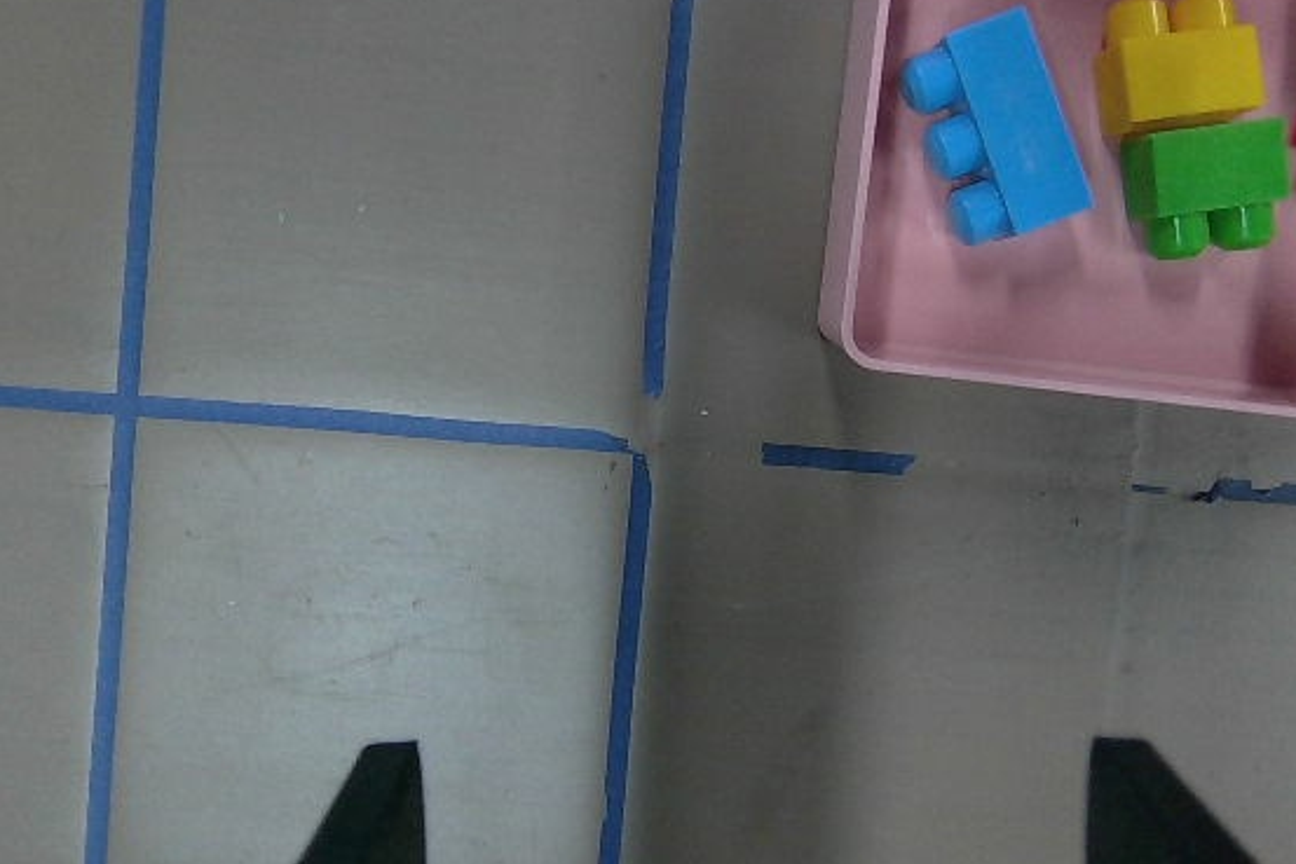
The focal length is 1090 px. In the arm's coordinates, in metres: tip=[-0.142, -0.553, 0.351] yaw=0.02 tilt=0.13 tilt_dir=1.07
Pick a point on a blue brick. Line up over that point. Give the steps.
Blue brick: pixel (1006, 134)
Going straight down, the gripper lands at: (659, 487)
Gap right in the image ~ 0.156 m
Gap up in the image ~ 0.158 m
Image right, in the arm's axes = (cos(yaw), sin(yaw)) = (cos(0.02), sin(0.02)) = (1.000, 0.020)
Image up, in the arm's axes = (-sin(yaw), cos(yaw)) = (-0.020, 1.000)
Move = gap right * image right + gap up * image up = 0.156 * (1.000, 0.020) + 0.158 * (-0.020, 1.000) = (0.153, 0.161) m
New position = tip + move = (-0.142, -0.553) + (0.153, 0.161) = (0.011, -0.392) m
Distance to move = sqrt(0.153**2 + 0.161**2) = 0.222 m
Lined up before moving (within 0.02 m)? 0.222 >= 0.02, so no
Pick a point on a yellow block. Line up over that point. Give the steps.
Yellow block: pixel (1177, 66)
Going straight down, the gripper lands at: (659, 487)
Gap right in the image ~ 0.234 m
Gap up in the image ~ 0.187 m
Image right, in the arm's axes = (cos(yaw), sin(yaw)) = (cos(0.02), sin(0.02)) = (1.000, 0.020)
Image up, in the arm's axes = (-sin(yaw), cos(yaw)) = (-0.020, 1.000)
Move = gap right * image right + gap up * image up = 0.234 * (1.000, 0.020) + 0.187 * (-0.020, 1.000) = (0.230, 0.192) m
New position = tip + move = (-0.142, -0.553) + (0.230, 0.192) = (0.088, -0.361) m
Distance to move = sqrt(0.230**2 + 0.192**2) = 0.300 m
Lined up before moving (within 0.02 m)? 0.300 >= 0.02, so no
